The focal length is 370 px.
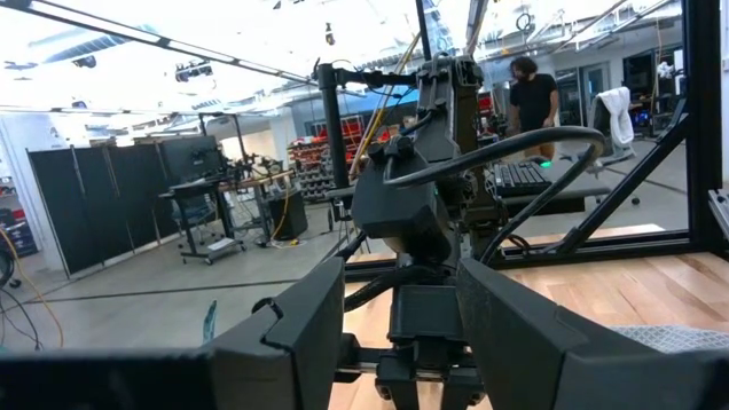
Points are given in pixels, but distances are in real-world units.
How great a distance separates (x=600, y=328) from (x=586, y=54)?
5606 millimetres

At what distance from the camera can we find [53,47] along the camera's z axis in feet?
12.668

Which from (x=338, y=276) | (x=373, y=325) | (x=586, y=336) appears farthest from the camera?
(x=373, y=325)

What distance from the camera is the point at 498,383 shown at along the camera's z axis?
7.8 cm

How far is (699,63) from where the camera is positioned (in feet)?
1.979

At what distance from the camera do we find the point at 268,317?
67 mm

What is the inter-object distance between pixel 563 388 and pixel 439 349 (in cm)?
19.4

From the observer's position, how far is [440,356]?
9.37 inches

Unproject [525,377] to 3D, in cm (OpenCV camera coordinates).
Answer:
(3.0, 3.2, 6.8)

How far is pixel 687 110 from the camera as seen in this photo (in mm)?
625

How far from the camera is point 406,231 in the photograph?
0.729ft

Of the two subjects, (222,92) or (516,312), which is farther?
(222,92)

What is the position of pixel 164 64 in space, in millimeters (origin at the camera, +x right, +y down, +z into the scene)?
(-2602, -1827, 4821)

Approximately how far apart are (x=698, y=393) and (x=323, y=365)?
2.35 inches

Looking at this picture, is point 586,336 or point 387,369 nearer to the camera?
point 586,336

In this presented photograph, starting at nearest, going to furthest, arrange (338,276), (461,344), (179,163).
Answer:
1. (338,276)
2. (461,344)
3. (179,163)

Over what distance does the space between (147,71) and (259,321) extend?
225.62 inches

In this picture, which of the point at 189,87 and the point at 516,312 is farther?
the point at 189,87

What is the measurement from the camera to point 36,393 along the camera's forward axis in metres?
0.036

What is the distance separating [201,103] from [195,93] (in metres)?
0.147

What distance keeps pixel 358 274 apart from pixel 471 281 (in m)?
0.747

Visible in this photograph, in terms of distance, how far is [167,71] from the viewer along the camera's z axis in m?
4.848

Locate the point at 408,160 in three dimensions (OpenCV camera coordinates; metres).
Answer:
(0.030, -0.029, 0.248)
